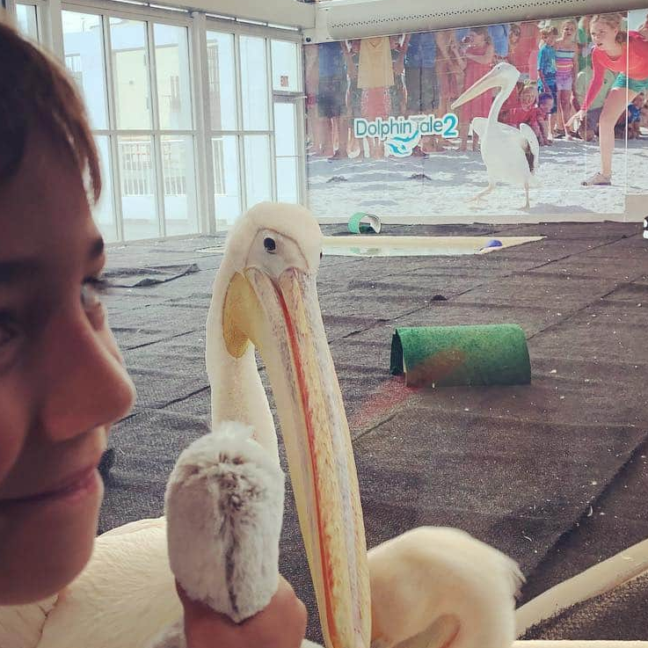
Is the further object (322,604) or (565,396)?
(565,396)

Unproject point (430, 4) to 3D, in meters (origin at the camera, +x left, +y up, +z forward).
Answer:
(-1.33, 4.00, 11.75)

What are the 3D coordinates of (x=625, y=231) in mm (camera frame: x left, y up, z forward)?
(-3026, 926, 9473)

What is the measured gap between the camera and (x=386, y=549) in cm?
99

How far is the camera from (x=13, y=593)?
1.46ft

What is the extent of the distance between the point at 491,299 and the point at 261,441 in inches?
159

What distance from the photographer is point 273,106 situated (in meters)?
12.6

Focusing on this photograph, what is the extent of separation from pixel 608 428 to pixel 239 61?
9988 mm

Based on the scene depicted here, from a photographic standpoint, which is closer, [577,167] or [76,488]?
[76,488]

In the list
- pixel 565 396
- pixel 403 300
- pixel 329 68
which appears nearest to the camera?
pixel 565 396

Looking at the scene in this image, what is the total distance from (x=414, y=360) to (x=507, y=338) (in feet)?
1.04

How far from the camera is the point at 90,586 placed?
3.11 ft

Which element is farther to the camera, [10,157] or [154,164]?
[154,164]

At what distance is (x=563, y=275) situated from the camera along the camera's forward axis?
6042 mm

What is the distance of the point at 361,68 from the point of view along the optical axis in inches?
500

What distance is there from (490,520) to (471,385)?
1.16m

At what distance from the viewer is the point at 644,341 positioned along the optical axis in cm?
386

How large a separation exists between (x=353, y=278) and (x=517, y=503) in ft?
13.7

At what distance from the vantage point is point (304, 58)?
12853 millimetres

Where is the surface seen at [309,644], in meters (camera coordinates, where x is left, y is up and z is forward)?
(0.01, -0.22, 0.64)

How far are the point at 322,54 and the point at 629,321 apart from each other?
30.6 feet

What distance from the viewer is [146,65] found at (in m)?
10.5

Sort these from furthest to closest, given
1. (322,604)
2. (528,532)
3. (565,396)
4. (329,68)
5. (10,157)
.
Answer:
1. (329,68)
2. (565,396)
3. (528,532)
4. (322,604)
5. (10,157)
